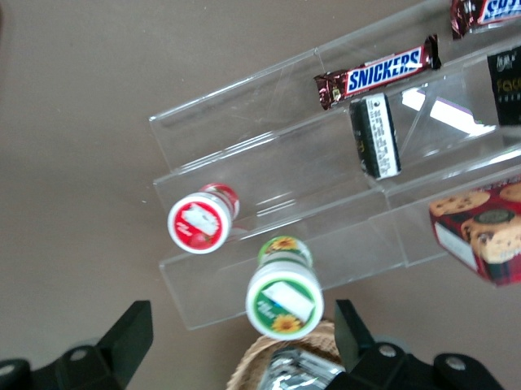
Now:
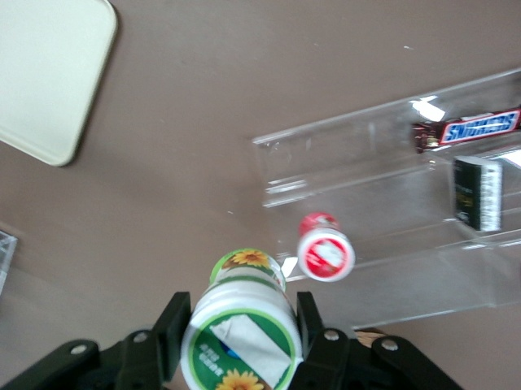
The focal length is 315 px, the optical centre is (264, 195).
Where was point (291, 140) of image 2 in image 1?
[194, 115]
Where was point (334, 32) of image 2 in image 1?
out of view
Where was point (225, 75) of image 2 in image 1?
[116, 54]
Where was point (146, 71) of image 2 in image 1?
[35, 59]
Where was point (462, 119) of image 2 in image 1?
[365, 65]
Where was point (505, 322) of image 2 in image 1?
[461, 293]
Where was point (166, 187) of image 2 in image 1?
[74, 181]
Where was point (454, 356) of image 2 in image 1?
[412, 337]
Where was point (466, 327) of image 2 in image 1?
[418, 303]
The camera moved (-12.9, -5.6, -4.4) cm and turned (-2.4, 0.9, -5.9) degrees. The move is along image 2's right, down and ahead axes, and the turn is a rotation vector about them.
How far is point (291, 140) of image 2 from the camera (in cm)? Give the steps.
In image 1: (194, 115)
Lens distortion: small
Corrected for the turn = (194, 115) rotated by (2.4, -0.9, 5.9) degrees = (197, 93)
Disparity in x = 197 − 291 = -94 px
Pixels from centre = 197 − 264 = -67 px
Depth = (focal length × move right − pixels from centre × move ahead) / disparity = (315 × (-12.9) − (-67) × (-4.4)) / (-94) = (-4063.5 − 294.8) / (-94) = -4358.3 / (-94) = 46.4 cm
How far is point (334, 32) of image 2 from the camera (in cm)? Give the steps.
In image 1: out of view, so can't triangulate
Estimated depth ≈ 42.8 cm
